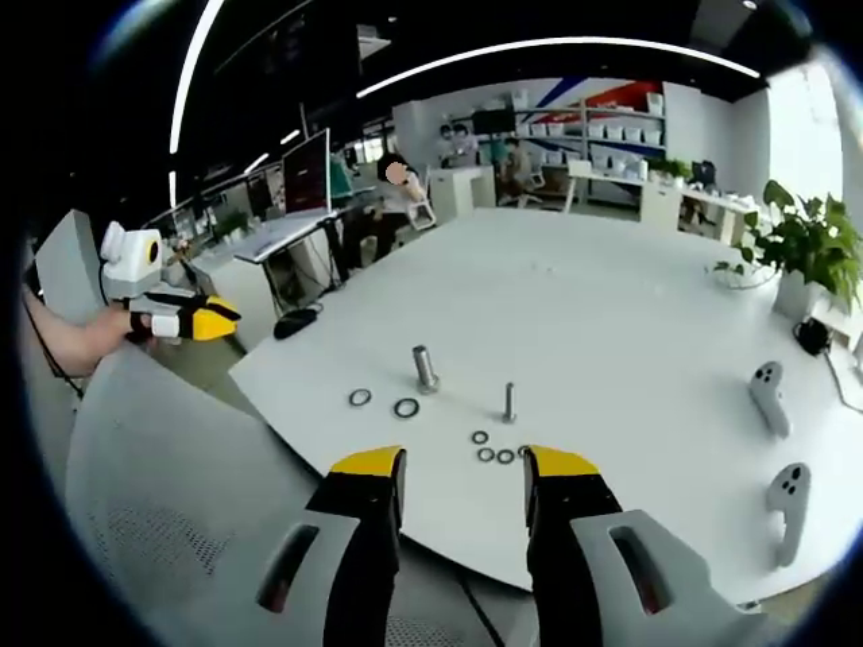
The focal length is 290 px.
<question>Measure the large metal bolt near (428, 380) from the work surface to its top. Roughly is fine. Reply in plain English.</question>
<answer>The large metal bolt near (428, 380) rises 0.07 m from the work surface.</answer>
